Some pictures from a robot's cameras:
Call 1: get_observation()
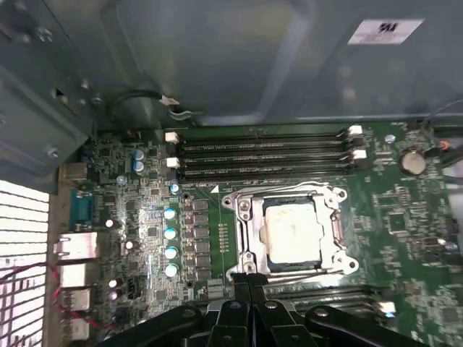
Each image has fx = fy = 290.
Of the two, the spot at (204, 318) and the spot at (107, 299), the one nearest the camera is the spot at (204, 318).
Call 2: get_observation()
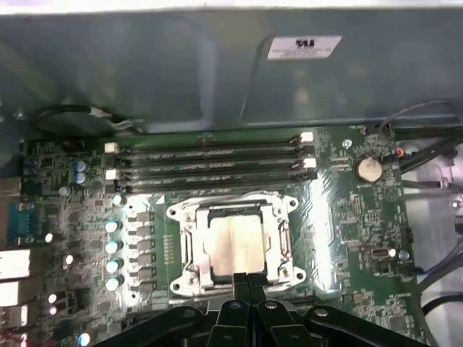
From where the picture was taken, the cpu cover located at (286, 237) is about 21.9 cm away.
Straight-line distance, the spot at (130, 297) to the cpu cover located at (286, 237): 12.4 cm.
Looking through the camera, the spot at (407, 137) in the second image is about 26.0 cm away.
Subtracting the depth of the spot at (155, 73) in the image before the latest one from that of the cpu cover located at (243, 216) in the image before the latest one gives 5.4 cm.
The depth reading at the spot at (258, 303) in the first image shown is 11.9 cm.
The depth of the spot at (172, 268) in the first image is 20.6 cm.
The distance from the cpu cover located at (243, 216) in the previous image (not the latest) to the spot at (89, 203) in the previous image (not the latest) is 11.7 cm.
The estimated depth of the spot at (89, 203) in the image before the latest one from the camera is 21.5 cm.
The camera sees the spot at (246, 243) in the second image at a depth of 21.4 cm.
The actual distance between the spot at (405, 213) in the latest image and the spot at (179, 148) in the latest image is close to 19.3 cm.
